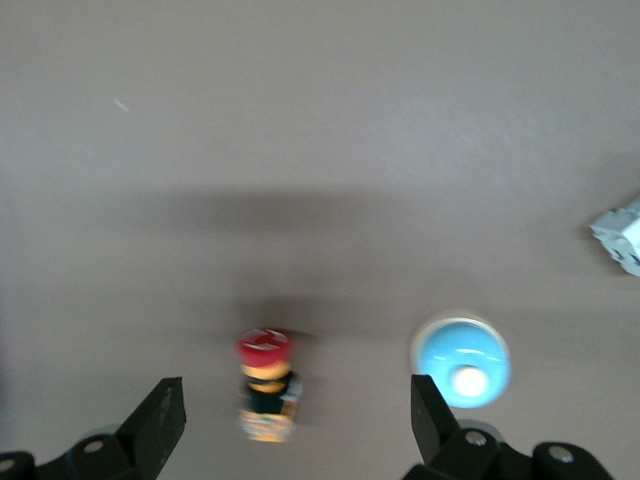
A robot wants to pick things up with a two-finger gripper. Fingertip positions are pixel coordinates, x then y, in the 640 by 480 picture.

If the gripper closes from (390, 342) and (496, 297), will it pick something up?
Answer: No

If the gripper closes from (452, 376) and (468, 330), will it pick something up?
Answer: No

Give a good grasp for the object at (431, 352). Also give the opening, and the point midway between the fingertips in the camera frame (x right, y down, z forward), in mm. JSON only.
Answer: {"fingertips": [[407, 373], [511, 327]], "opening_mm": 79, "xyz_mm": [96, 78, 273]}

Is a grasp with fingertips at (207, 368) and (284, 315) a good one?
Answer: No

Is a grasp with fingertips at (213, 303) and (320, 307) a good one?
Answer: No

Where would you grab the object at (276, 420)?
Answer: [[236, 378], [312, 380]]

